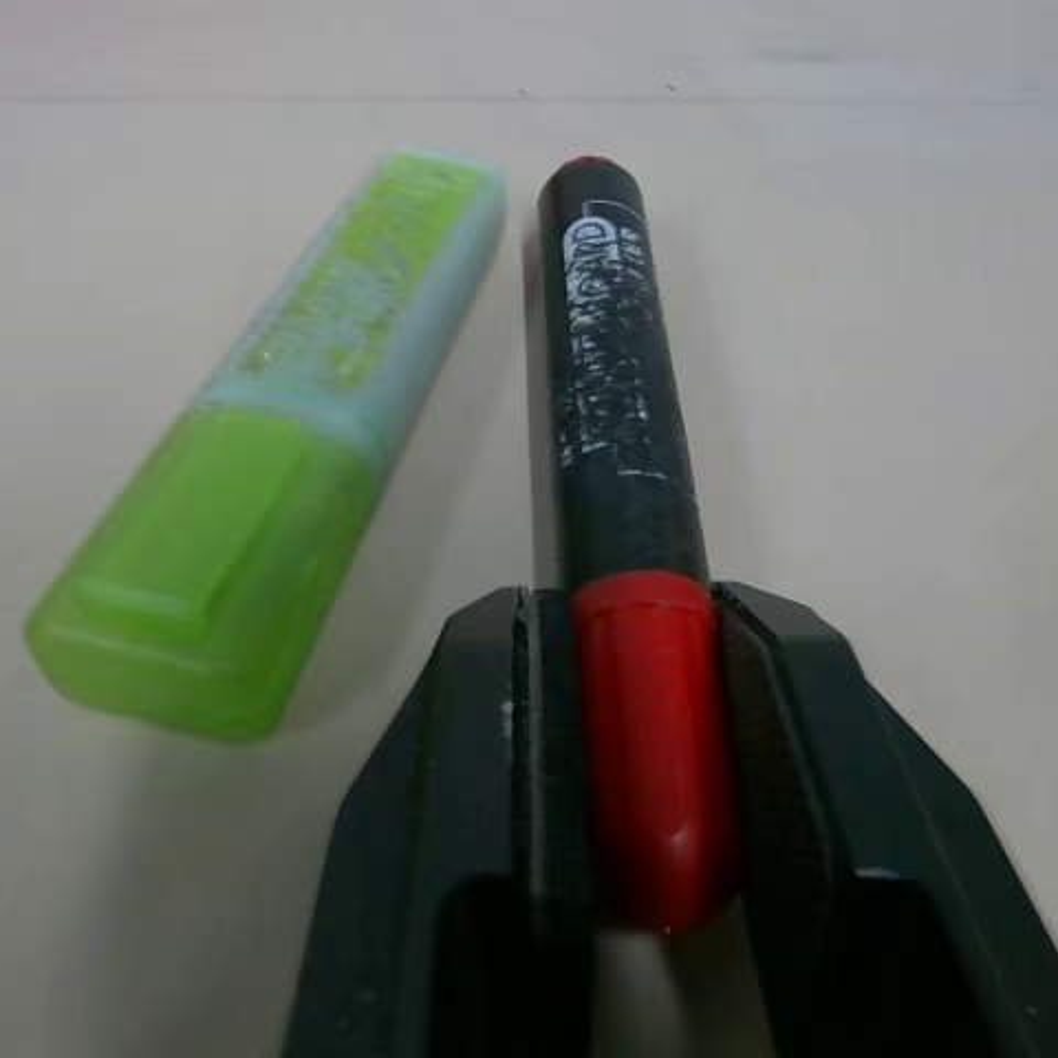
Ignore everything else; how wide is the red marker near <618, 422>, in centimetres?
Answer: Roughly 1.5 centimetres.
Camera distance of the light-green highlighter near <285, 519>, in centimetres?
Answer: Roughly 9.6 centimetres.
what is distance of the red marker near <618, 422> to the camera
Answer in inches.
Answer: Roughly 4.2 inches.
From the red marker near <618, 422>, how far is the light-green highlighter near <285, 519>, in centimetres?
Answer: Roughly 4.1 centimetres.
